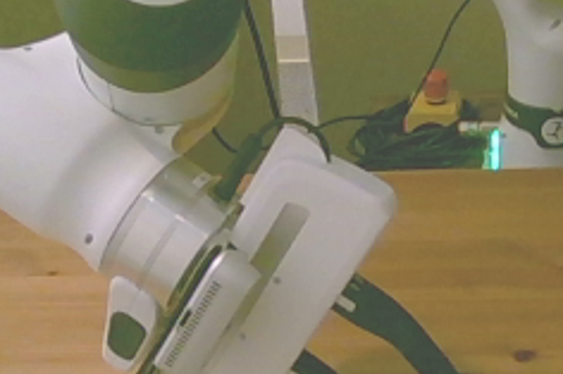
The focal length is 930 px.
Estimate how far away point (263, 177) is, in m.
0.528
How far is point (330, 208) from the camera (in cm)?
52.6
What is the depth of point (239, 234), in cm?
54.1
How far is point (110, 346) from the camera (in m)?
0.567
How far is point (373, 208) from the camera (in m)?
0.523
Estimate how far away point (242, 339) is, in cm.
56.6
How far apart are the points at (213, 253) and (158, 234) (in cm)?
3.4
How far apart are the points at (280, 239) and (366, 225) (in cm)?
5.3
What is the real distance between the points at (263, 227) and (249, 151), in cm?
4.5
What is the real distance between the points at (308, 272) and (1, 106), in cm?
19.6
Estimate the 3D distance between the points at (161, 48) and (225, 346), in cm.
18.6
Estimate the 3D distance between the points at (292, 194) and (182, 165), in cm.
7.5
